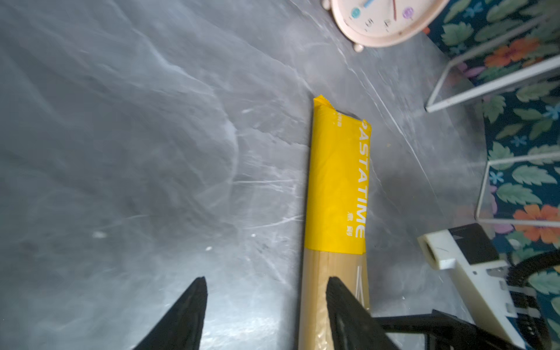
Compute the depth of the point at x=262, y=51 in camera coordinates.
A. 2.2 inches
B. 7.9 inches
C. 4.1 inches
B.
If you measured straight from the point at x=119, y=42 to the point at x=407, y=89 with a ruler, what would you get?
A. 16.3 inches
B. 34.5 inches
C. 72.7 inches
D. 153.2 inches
A.
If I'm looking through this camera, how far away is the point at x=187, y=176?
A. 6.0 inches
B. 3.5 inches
A.
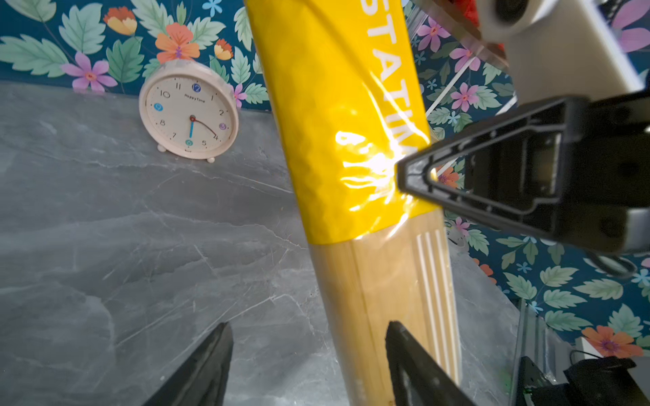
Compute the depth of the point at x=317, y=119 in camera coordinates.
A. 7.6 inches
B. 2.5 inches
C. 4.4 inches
C.
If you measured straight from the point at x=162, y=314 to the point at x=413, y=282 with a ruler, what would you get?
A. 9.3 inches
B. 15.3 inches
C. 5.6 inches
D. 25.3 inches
A.
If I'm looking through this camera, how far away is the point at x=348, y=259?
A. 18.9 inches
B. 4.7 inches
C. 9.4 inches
B.
